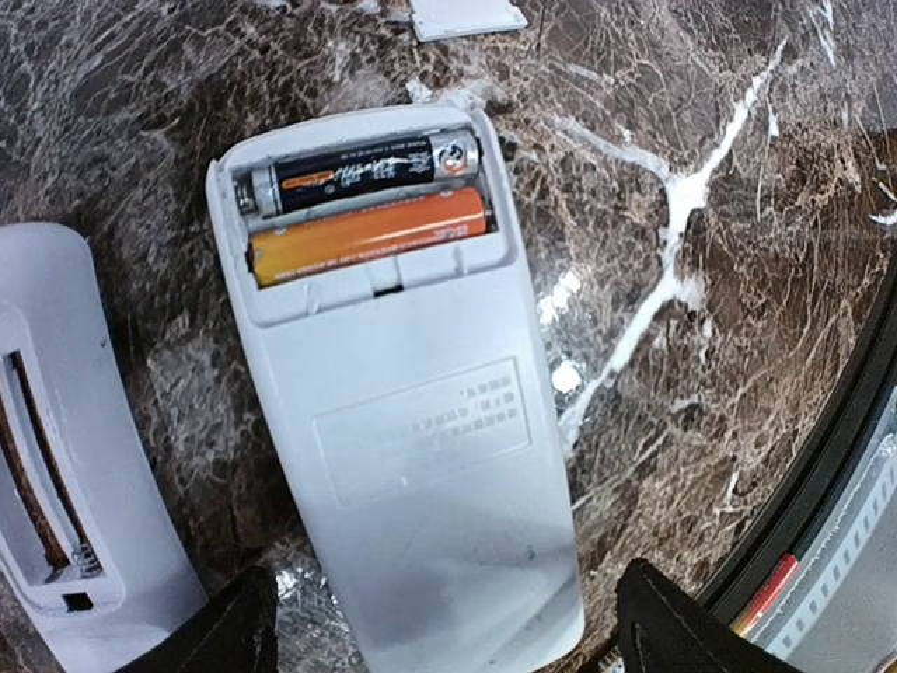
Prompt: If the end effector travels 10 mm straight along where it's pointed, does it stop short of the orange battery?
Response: Yep

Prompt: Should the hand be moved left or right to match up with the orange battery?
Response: Left

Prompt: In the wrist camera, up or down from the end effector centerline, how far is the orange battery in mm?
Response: Up 70 mm

